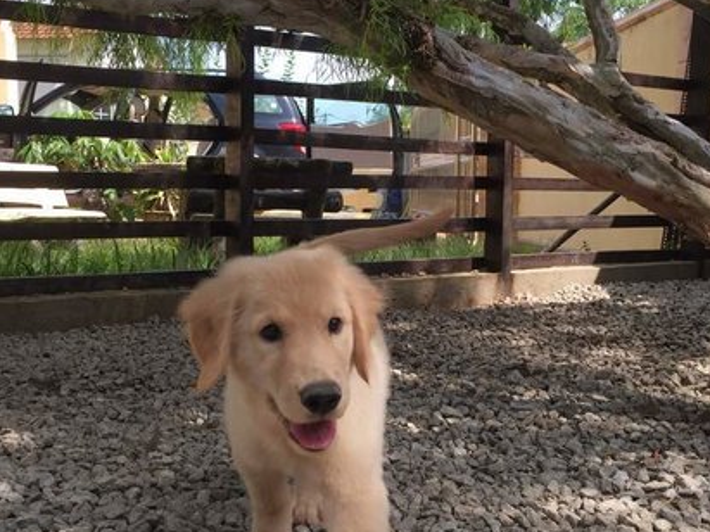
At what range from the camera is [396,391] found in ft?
14.7

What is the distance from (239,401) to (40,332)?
11.5 feet

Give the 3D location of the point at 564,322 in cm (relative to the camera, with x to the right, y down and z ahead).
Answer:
(152, 41, 642)

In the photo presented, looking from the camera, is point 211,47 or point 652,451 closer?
point 652,451

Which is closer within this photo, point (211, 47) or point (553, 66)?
point (553, 66)

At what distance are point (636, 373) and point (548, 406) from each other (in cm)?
90

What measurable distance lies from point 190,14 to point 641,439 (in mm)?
2866

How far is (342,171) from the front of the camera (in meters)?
7.44

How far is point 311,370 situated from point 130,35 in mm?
4406

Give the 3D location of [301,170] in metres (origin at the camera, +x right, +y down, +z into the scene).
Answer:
(-0.43, -0.76, 7.02)

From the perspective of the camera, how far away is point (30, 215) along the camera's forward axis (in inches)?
320

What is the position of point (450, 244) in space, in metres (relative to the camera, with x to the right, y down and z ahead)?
(0.99, -0.22, 9.26)

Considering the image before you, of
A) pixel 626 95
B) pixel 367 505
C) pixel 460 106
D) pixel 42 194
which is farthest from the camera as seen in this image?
pixel 42 194

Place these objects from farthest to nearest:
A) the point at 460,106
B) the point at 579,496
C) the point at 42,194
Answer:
the point at 42,194
the point at 460,106
the point at 579,496

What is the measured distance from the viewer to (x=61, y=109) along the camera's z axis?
42.1 feet

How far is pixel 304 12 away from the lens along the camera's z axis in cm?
353

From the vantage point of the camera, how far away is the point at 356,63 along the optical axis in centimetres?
407

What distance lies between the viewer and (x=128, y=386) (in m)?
4.47

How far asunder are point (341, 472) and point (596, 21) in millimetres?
3928

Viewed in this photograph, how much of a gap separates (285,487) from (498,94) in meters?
1.98

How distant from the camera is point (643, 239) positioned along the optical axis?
10.3m

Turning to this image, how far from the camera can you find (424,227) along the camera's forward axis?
363 centimetres

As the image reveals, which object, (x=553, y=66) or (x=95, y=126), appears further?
(x=95, y=126)
